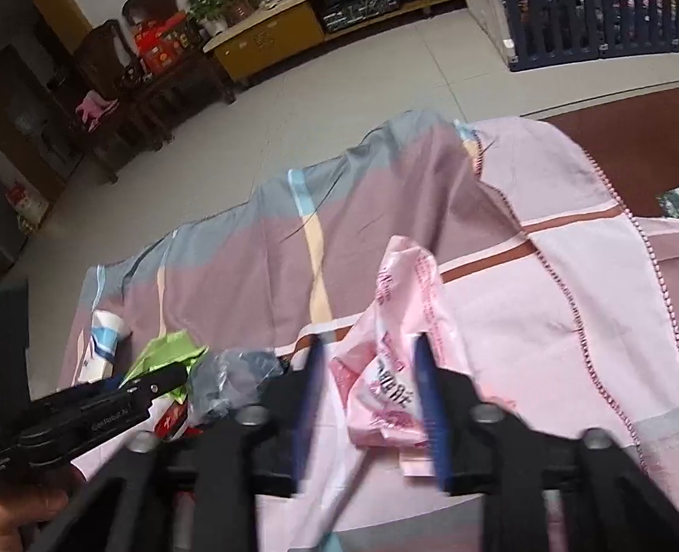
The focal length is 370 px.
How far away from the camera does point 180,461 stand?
0.237 ft

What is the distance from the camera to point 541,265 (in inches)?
8.74

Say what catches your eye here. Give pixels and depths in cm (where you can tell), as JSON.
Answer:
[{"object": "yellow TV cabinet", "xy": [316, 12], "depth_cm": 163.9}, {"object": "pink wrapper", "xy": [406, 336]}]

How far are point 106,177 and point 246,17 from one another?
1710mm

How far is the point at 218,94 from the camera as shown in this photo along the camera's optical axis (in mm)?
2203

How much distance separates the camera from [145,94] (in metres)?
1.873

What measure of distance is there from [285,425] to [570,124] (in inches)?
13.42

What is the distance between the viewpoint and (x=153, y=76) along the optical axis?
1851 millimetres

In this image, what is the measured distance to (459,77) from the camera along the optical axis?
1.211 metres

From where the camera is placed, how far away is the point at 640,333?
16.8 centimetres

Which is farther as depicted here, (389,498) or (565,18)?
(565,18)

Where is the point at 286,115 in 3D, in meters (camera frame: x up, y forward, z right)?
(0.733, 1.582, -0.254)

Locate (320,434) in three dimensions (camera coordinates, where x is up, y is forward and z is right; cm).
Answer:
(-10.5, 23.0, -1.4)

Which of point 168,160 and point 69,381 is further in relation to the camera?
point 168,160

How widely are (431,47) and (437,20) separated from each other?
0.356m

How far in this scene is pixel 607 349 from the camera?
176 millimetres

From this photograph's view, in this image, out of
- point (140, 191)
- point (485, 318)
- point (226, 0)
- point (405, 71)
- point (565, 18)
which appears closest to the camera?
point (485, 318)

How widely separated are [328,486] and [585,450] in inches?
6.65
